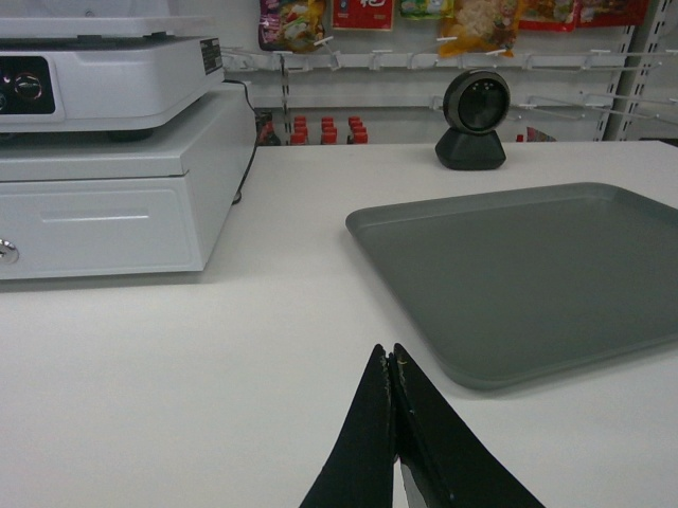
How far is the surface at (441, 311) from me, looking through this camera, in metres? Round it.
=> 0.33 meters.
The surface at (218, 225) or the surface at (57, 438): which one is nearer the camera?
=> The surface at (57, 438).
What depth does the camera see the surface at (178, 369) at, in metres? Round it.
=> 0.28 meters.
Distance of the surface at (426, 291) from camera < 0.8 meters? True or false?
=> True.
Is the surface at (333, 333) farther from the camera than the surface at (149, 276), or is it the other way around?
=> The surface at (149, 276).
